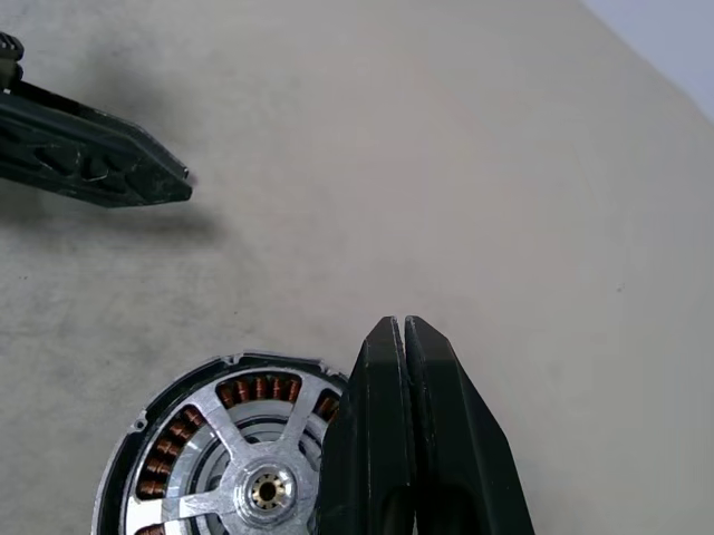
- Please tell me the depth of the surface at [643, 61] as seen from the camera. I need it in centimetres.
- about 50.1 cm
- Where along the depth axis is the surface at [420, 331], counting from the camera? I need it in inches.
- about 3.5 in
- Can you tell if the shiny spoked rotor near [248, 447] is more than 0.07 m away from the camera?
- yes
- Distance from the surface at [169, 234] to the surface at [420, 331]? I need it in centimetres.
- about 15.1 cm
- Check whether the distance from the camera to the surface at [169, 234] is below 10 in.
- yes
